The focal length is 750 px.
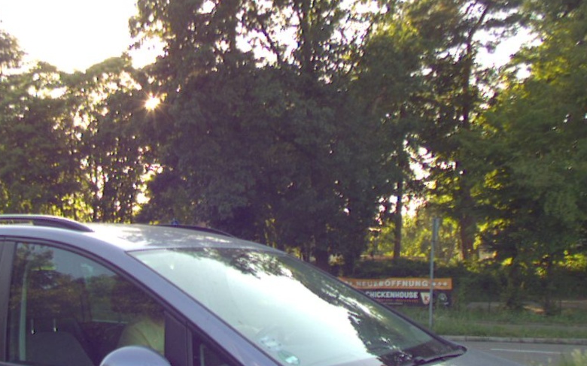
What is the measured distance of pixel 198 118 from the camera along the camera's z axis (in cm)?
2388

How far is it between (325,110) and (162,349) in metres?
21.0

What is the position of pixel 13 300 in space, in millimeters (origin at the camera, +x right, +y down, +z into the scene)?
(-1381, 565, 3543)

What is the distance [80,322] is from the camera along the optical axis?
4109mm

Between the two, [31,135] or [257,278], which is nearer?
[257,278]

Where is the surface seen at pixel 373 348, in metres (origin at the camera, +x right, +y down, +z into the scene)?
(0.36, 0.72, 3.44)

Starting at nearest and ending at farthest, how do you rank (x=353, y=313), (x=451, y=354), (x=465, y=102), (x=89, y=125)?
(x=451, y=354) → (x=353, y=313) → (x=465, y=102) → (x=89, y=125)

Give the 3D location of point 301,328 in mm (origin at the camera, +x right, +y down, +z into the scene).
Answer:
(43, 743, 3966)

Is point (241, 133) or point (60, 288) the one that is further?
point (241, 133)

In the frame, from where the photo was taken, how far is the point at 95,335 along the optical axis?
3.81m

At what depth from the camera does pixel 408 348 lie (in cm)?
352

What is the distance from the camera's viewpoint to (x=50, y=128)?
51347 mm

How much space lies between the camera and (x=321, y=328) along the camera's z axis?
136 inches

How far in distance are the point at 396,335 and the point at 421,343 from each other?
0.48 feet

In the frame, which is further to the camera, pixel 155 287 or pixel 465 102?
pixel 465 102

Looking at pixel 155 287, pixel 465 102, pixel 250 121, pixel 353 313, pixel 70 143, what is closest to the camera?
pixel 155 287

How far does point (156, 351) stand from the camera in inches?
165

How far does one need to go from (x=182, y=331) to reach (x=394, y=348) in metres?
1.54

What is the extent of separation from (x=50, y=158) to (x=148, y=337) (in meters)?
48.8

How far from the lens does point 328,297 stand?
3.96m

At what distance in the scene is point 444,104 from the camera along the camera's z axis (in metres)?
50.2

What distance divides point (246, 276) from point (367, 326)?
667mm

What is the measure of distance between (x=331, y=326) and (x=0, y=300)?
159 cm
